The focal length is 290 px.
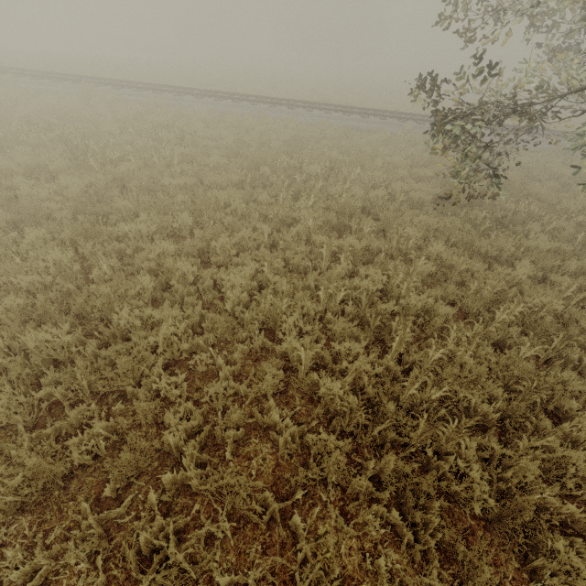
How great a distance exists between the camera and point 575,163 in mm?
13508

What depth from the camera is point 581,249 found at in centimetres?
781

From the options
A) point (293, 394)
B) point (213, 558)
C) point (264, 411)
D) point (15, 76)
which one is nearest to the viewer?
point (213, 558)

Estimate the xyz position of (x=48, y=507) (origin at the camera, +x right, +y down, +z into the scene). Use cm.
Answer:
(-258, 226, 309)

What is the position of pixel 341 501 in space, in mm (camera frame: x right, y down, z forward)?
(549, 2380, 3348)

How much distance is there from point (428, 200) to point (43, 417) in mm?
10083

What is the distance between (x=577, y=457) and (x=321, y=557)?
10.5 feet

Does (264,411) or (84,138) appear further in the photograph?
(84,138)

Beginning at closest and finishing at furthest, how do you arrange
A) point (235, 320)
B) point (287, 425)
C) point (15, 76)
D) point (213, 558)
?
1. point (213, 558)
2. point (287, 425)
3. point (235, 320)
4. point (15, 76)

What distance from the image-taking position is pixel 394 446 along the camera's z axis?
3855 mm

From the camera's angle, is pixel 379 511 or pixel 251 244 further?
pixel 251 244

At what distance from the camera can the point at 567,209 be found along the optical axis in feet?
31.2

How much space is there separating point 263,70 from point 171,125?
95.9ft

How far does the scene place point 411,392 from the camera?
13.0ft

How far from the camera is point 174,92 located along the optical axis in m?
17.4

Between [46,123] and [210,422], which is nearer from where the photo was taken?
[210,422]

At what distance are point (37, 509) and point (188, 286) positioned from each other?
338cm

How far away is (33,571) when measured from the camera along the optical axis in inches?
107

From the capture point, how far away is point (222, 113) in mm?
14641

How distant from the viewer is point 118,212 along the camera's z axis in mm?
7266

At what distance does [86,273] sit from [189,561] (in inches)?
210
